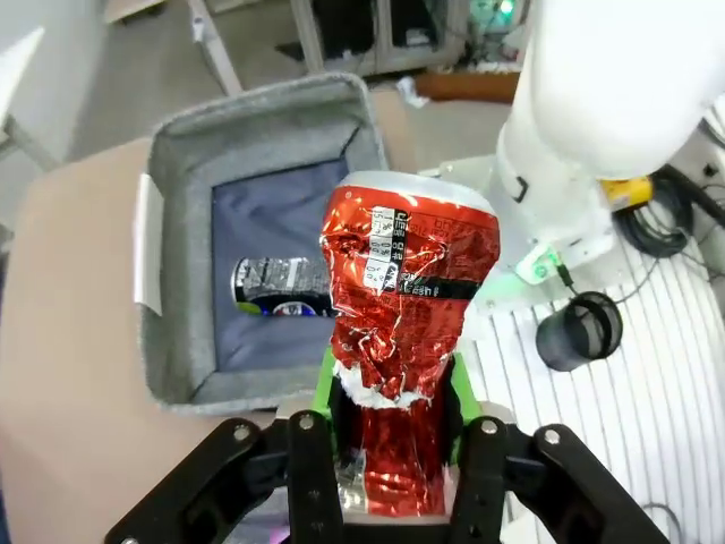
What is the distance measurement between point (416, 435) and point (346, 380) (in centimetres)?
2.8

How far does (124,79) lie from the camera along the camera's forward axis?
1.565m

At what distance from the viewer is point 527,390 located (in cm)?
49.5

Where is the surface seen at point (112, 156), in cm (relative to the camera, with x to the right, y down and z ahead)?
(-41.3, -21.7, 53.9)

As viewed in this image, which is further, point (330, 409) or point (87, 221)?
point (87, 221)

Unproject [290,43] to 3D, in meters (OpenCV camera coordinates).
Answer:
(-0.340, -1.054, 1.489)

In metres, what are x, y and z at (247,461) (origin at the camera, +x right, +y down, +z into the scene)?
(-0.032, 0.043, 0.096)

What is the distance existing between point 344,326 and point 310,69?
55.09 inches

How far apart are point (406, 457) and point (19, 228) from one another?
76.4 centimetres

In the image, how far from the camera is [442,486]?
11.7 cm

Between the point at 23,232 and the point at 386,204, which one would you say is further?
the point at 23,232

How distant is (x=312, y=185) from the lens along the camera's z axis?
17.79 inches

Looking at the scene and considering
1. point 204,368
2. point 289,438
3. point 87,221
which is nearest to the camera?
point 289,438

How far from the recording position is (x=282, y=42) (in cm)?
149.8

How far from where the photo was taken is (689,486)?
403mm

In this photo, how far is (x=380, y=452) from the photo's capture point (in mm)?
121

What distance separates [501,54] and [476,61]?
12.1cm

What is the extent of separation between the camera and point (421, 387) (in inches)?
4.78

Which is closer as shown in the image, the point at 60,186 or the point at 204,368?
the point at 204,368

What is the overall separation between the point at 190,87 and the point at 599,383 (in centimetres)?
174.3

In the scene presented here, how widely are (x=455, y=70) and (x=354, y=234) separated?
1559 millimetres

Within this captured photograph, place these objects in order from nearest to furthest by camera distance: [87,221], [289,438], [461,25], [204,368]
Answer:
[289,438] < [204,368] < [87,221] < [461,25]

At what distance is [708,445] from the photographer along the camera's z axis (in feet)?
1.347
